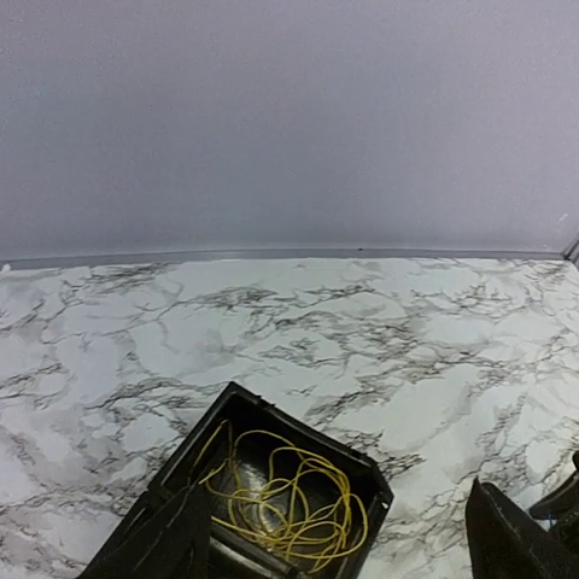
Prompt: How far are you from the black tray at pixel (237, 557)? Measure from the fingertips.
Response: approximately 209 millimeters

